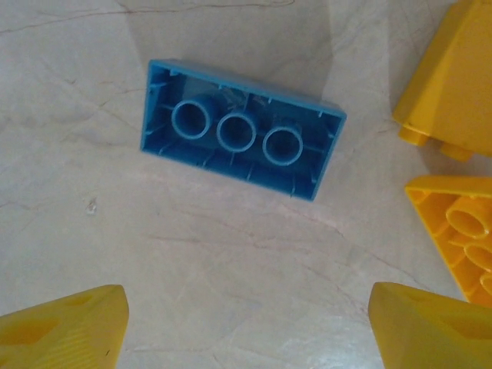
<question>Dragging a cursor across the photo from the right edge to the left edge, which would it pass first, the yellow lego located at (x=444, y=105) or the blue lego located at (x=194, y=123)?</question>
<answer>the yellow lego</answer>
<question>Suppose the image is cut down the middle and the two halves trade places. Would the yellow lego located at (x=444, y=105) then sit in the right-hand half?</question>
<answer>no</answer>
